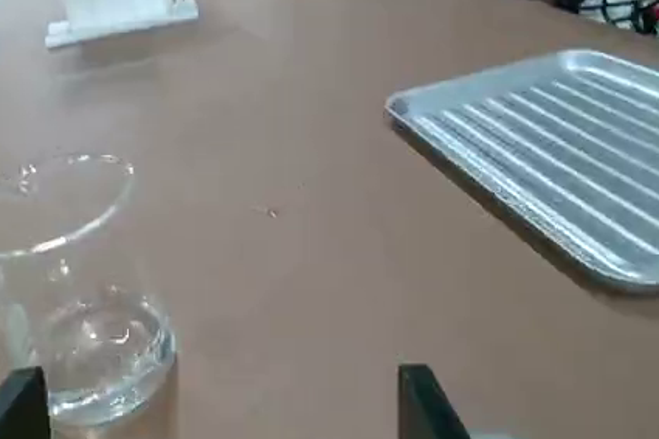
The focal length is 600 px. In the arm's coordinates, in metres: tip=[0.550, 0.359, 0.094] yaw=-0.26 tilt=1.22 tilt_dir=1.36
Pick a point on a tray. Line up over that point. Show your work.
Tray: pixel (625, 162)
Where the gripper would land: below the image
Offset right in the image: about 0.225 m
Offset up in the image: about 0.215 m
Image right, in the arm's axes = (cos(yaw), sin(yaw)) = (cos(-0.26), sin(-0.26)) = (0.966, -0.257)
Image up, in the arm's axes = (-sin(yaw), cos(yaw)) = (0.257, 0.966)
Move = offset right * image right + offset up * image up = 0.225 * (0.966, -0.257) + 0.215 * (0.257, 0.966) = (0.273, 0.150) m
New position = tip + move = (0.550, 0.359) + (0.273, 0.150) = (0.823, 0.509) m
Length of the move = sqrt(0.273^2 + 0.150^2) = 0.311 m
Already lined up (within 0.02 m)? 0.311 >= 0.02, so no
